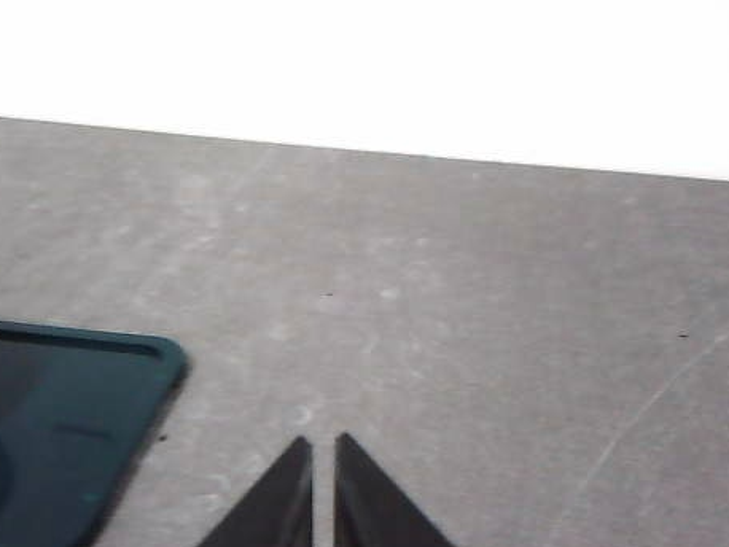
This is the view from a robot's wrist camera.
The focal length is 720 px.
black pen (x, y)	Not found.
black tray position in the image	(70, 450)
